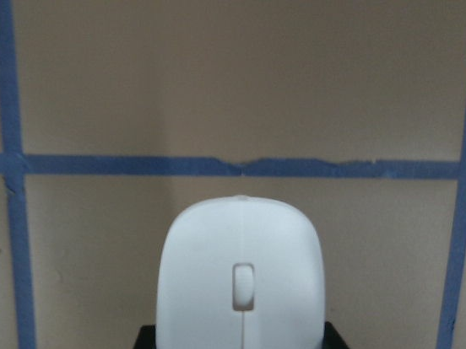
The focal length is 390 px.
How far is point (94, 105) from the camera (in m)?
0.20
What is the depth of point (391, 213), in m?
0.22
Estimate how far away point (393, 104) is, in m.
0.20
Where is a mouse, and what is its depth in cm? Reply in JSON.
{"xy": [241, 308], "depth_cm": 13.6}
